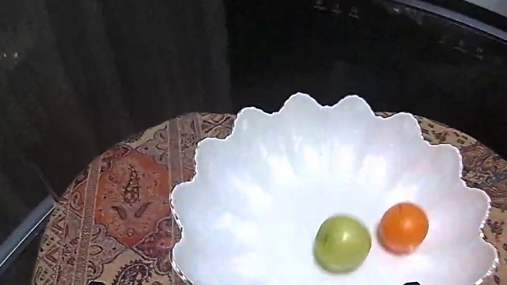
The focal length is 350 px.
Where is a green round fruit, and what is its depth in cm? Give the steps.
Position in the image: (343, 243)
Endpoints: (328, 272), (354, 218)
Apparent size = sqrt((354 - 328)^2 + (272 - 218)^2) = 60 px
Real size: about 5.3 cm
Depth = focal length * real size / apparent size = 350 * 5.3 / 60 = 30.9 cm
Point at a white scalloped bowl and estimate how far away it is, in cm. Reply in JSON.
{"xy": [258, 199], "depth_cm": 35.4}
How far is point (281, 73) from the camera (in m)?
0.610
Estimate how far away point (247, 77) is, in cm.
65.9
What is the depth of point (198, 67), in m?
0.643
